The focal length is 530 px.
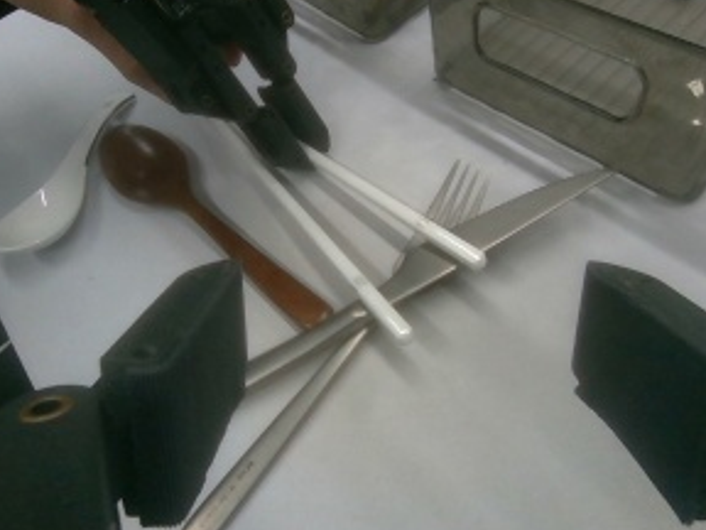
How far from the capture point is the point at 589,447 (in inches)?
7.50

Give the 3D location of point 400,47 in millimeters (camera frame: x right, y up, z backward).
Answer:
(29, 131, -320)

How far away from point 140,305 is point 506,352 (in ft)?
0.567

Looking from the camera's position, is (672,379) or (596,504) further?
(596,504)

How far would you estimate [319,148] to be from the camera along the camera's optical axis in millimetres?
280

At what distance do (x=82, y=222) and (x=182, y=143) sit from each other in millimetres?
72

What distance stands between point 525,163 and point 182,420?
0.741 feet

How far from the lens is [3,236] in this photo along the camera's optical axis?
0.286 metres

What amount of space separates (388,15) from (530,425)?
0.246m

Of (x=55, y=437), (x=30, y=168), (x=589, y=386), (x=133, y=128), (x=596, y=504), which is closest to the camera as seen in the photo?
(x=55, y=437)

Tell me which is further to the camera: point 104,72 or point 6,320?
point 104,72

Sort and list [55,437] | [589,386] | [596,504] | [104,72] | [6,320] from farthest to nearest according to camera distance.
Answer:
[104,72] → [6,320] → [596,504] → [589,386] → [55,437]

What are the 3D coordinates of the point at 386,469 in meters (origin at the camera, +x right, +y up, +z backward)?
(0.013, -0.077, -0.200)

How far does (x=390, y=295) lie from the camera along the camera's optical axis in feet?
0.727

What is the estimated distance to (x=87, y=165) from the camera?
31.3 centimetres

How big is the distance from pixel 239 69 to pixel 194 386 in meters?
0.296

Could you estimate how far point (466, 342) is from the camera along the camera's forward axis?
219 millimetres

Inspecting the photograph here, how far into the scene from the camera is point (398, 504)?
19.4cm

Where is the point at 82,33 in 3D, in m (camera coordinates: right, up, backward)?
(-0.112, 0.096, -0.220)

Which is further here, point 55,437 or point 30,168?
point 30,168

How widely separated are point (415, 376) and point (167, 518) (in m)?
0.151

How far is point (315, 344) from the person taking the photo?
0.220 m

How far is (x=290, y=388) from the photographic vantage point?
0.223 meters
